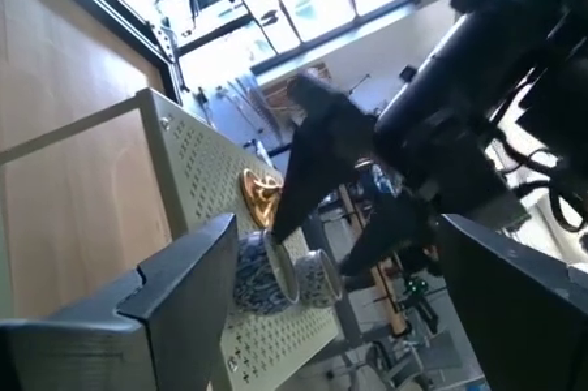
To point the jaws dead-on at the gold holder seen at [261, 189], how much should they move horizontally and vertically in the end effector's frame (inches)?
2.3 in left, then 5.1 in down
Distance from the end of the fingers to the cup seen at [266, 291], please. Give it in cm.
about 21.3 cm
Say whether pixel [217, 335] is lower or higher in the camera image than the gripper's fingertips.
lower
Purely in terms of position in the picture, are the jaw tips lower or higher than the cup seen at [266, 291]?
higher
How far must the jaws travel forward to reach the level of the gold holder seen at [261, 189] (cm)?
about 30.3 cm
